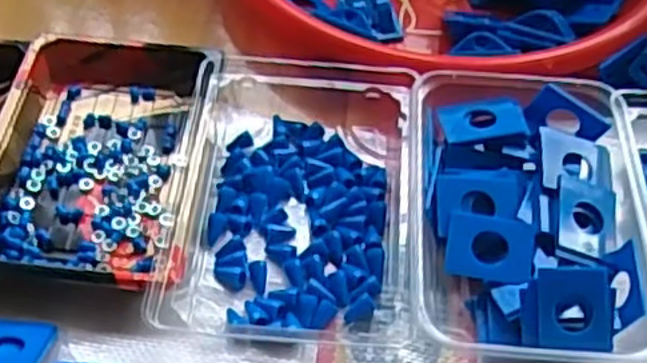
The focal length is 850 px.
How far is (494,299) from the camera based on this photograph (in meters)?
0.397

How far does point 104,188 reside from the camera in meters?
0.448

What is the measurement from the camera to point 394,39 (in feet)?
1.736

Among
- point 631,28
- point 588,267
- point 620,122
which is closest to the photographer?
point 588,267

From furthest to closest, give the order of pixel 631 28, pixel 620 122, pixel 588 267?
1. pixel 631 28
2. pixel 620 122
3. pixel 588 267

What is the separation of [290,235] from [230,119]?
9.0 centimetres

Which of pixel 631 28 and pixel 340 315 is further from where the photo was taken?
pixel 631 28

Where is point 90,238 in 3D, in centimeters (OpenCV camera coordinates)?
(-11.8, 2.9, 42.8)

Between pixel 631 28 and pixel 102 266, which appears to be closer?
pixel 102 266

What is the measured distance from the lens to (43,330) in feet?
1.280

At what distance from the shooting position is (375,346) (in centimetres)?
39.8

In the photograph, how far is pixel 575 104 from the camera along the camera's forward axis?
449mm

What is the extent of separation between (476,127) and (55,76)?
9.66 inches

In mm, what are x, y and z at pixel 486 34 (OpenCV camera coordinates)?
(94, -86, 492)

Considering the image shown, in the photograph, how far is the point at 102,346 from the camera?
1.292 feet

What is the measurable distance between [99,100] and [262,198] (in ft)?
0.401

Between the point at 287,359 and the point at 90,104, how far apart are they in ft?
0.648

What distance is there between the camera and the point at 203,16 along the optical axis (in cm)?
54.9

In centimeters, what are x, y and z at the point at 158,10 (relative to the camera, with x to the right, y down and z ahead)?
(-10.8, -11.2, 55.4)

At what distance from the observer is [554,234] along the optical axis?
0.409m

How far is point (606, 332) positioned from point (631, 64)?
0.598 ft

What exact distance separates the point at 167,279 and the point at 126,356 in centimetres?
4.0
